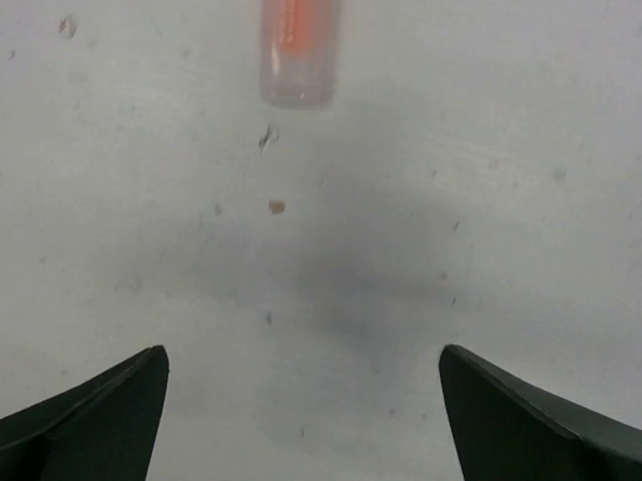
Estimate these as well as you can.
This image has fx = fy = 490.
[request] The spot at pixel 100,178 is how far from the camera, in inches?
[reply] Somewhere near 7.9 inches.
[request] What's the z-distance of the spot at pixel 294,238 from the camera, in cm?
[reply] The depth is 19.8 centimetres.
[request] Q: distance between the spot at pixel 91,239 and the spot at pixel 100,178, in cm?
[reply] The distance is about 2.6 centimetres.
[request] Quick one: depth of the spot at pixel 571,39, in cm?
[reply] Around 17.8 centimetres.
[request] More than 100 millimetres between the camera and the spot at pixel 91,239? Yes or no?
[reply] yes
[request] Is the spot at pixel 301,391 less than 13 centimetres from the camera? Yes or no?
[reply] no
